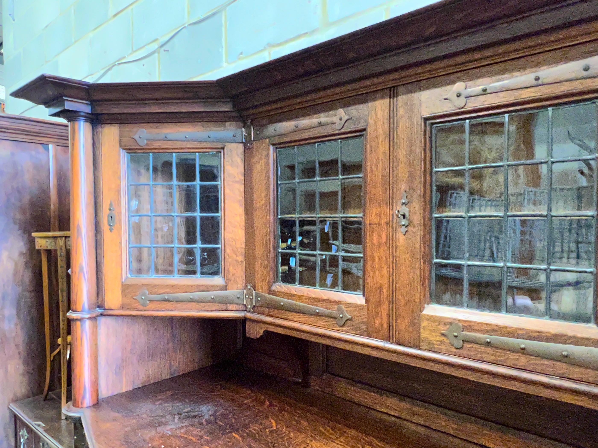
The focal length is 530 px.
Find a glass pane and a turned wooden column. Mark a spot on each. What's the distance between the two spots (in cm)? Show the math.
Glass pane: at (320, 214), depth ≈ 117.9 cm
Turned wooden column: at (82, 261), depth ≈ 134.9 cm
Offset in the image plane ≈ 60.8 cm
Depth offset = 134.9 - 117.9 = 17.0 cm
Distance = √(offset in the image plane² + depth offset²) = √(60.8² + 17.0²) = 63.1 cm
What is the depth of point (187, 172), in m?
1.351
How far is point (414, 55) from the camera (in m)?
0.992
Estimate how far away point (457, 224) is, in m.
0.989
